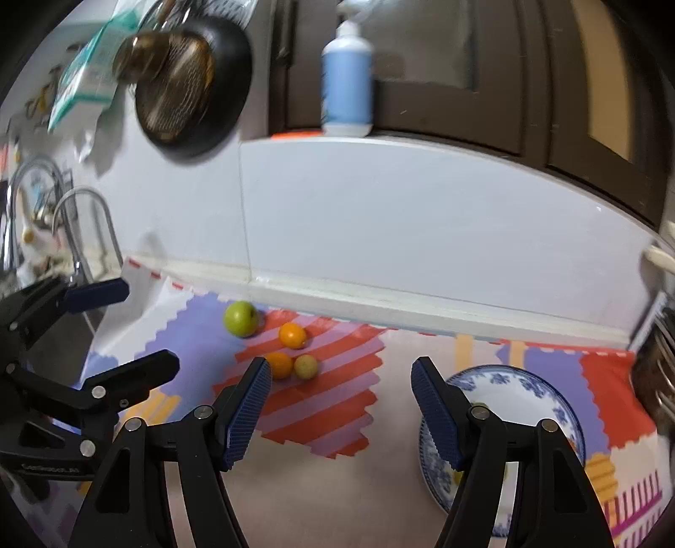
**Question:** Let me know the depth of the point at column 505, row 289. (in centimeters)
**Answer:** The depth is 29.2 centimeters.

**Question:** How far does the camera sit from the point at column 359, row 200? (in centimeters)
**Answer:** Approximately 28.2 centimeters.

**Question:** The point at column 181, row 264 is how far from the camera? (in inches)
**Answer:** 15.8 inches or so.

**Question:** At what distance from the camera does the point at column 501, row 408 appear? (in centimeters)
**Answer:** Roughly 23.2 centimeters.

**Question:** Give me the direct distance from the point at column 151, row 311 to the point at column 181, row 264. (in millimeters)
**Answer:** Around 101 millimeters, point to point.

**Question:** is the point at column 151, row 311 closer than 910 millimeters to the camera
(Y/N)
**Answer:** Y

